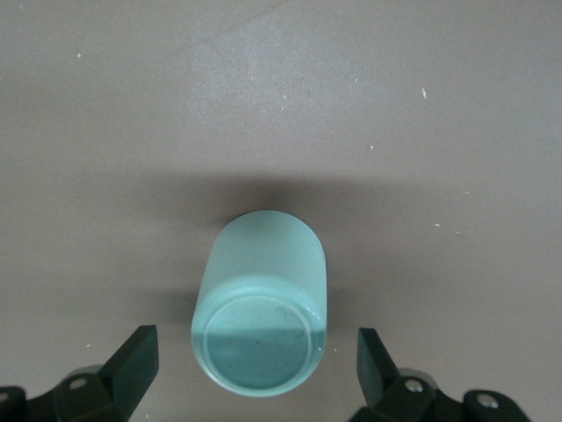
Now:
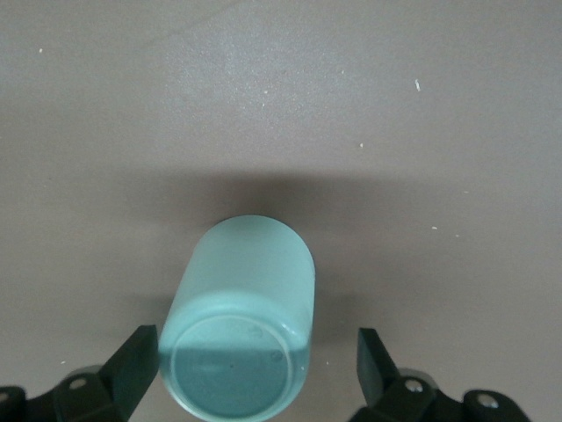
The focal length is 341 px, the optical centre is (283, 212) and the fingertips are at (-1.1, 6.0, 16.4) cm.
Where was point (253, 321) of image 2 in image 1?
[279, 301]
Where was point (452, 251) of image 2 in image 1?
[453, 248]
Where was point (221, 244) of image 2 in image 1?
[243, 236]
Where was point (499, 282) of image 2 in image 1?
[495, 278]
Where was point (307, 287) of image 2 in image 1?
[322, 276]
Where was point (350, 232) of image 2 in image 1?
[359, 228]
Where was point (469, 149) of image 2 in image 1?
[470, 152]
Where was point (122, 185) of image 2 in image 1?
[149, 181]
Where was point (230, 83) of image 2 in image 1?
[252, 88]
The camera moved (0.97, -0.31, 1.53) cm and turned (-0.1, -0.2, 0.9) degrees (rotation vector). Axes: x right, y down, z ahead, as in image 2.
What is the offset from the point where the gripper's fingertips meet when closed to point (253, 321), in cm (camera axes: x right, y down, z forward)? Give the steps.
Match in image 1: (279, 301)
Lens distortion: small
Corrected for the turn = (279, 301) rotated by (0.1, 0.2, -0.9) degrees = (282, 300)
Parallax in x = 282 − 253 = 29 px
Pixels from centre = 282 − 283 = -1 px
Depth = (focal length × move right − pixels from centre × move ahead) ÷ parallax = (341 × 0.97 − (-1) × 1.53) ÷ 29 = (330.77 − (-1.53)) ÷ 29 = 332.3 ÷ 29 = 11.5 cm
Right of the camera = (x − centre x) × depth ÷ focal length = (253 − 283) × 11.5 ÷ 341 = -1.0 cm
Down from the camera = (y − centre y) × depth ÷ focal length = (321 − 212) × 11.5 ÷ 341 = 3.7 cm
Offset = (right, down, depth) − fingertips = (-1.0, 3.7, 11.5) − (-1.1, 6.0, 16.4) = (0.1, -2.3, -4.9) cm
Is that point where the fingertips would close? no
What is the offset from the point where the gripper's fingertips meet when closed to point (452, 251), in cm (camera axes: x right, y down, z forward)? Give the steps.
Match in image 1: (453, 248)
Lens distortion: small
Corrected for the turn = (453, 248) rotated by (0.1, 0.2, -0.9) degrees = (455, 245)
Parallax in y = 245 − 251 = -6 px, too small to triangulate
Depth by eye ≈ 19.8 cm
Right of the camera = (x − centre x) × depth ÷ focal length = (452 − 283) × 19.8 ÷ 341 = 9.8 cm
Down from the camera = (y − centre y) × depth ÷ focal length = (251 − 212) × 19.8 ÷ 341 = 2.3 cm
Offset = (right, down, depth) − fingertips = (9.8, 2.3, 19.8) − (-1.1, 6.0, 16.4) = (10.9, -3.7, 3.4) cm
Is that point where the fingertips would close? no
